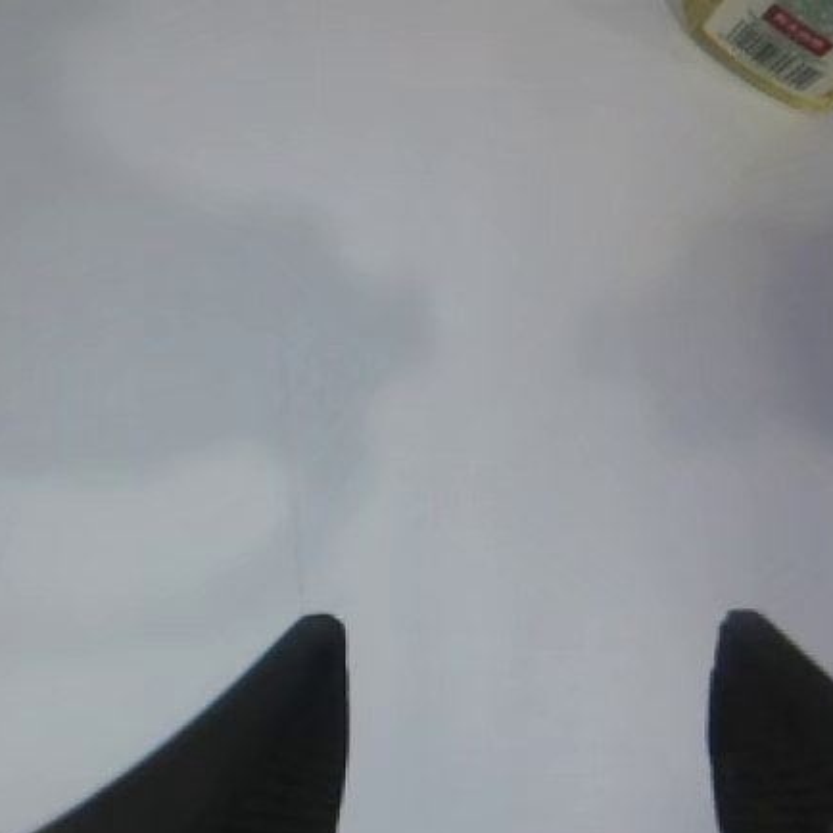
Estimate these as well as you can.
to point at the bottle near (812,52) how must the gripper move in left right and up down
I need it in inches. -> 2.8 inches to the right and 3.0 inches up
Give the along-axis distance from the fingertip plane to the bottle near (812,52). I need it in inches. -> 6.1 inches
